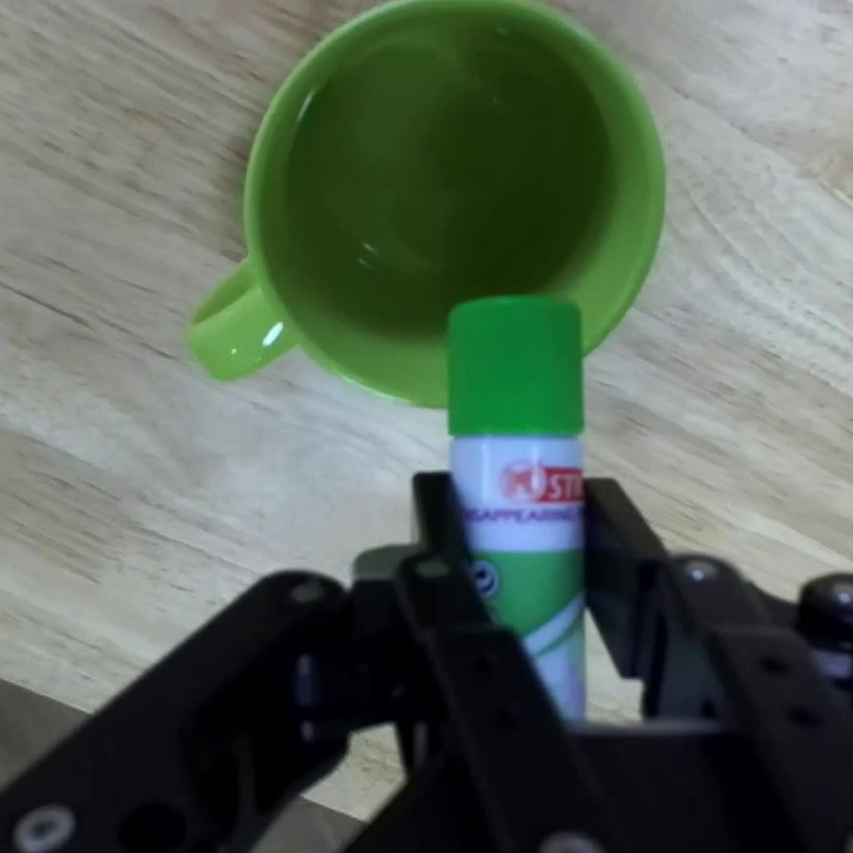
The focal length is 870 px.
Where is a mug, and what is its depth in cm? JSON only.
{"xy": [457, 173], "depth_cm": 26.0}
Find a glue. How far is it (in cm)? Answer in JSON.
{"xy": [515, 333], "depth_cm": 15.9}
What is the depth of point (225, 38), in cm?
25.2
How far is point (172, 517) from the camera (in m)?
0.331
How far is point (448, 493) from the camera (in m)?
0.156
